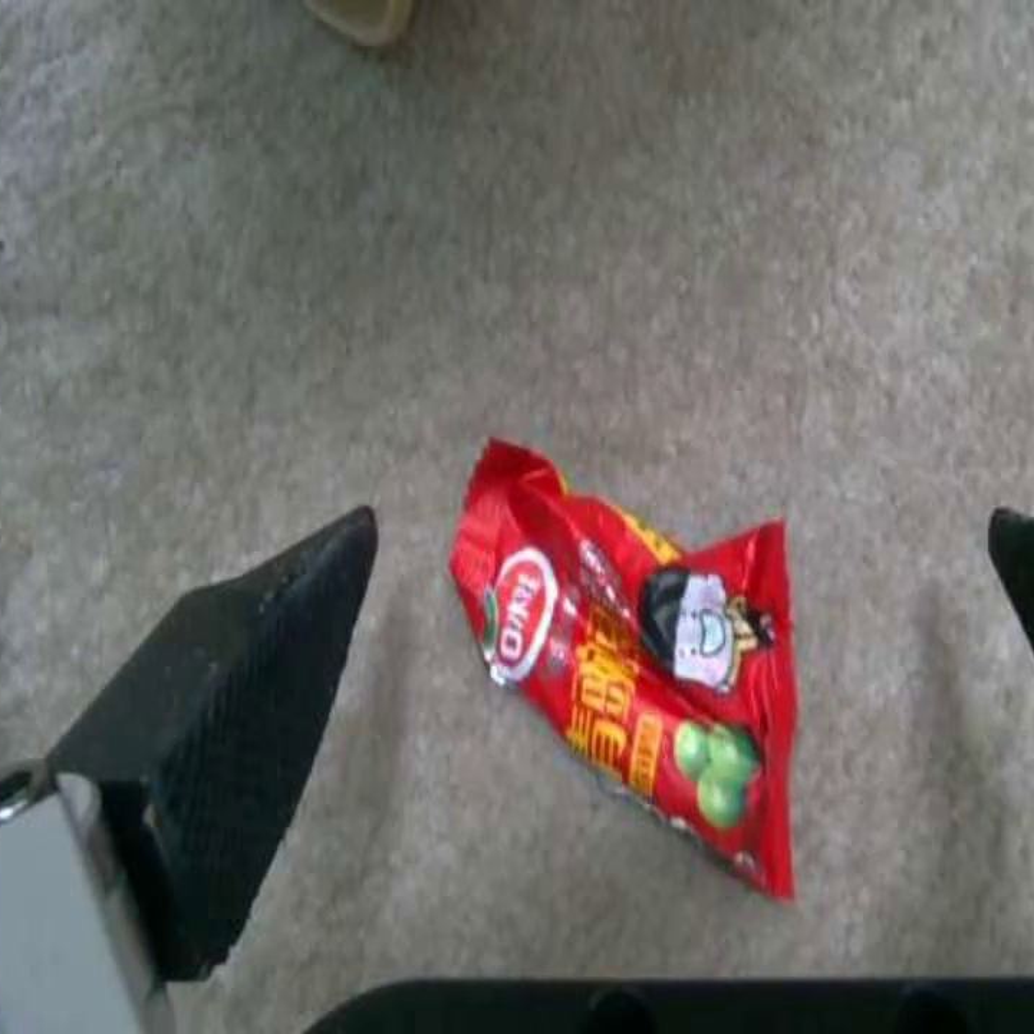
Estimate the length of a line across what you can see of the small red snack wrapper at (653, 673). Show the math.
Physical size ≈ 6.5 cm
Edges: (468, 619), (796, 716)
Size in pixels = √((796 − 468)² + (716 − 619)²) = 342 px
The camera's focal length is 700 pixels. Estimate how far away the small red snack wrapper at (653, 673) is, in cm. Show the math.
Distance = focal length × physical size / size in pixels = 700 × 6.5 / 342 = 13.3 cm
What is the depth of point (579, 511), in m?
0.14
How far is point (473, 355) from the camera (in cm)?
15.3
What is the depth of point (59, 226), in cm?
15.6
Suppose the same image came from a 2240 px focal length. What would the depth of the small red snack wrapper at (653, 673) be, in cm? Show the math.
Distance = focal length × physical size / size in pixels = 2240 × 6.5 / 342 = 42.6 cm
